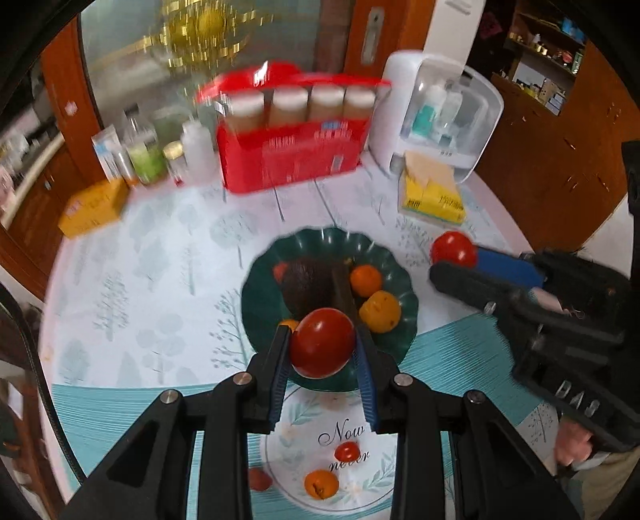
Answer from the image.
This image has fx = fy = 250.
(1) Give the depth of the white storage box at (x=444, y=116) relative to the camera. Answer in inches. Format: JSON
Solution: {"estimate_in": 16.3}
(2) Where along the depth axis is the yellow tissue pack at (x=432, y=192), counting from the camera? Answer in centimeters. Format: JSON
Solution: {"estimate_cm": 40.5}
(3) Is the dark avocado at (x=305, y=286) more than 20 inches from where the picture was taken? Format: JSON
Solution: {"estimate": false}
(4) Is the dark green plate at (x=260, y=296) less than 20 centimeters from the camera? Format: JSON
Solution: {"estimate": false}
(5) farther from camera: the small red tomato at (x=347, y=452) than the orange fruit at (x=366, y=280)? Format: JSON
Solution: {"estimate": false}
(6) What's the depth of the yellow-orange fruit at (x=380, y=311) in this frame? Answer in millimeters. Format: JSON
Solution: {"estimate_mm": 286}
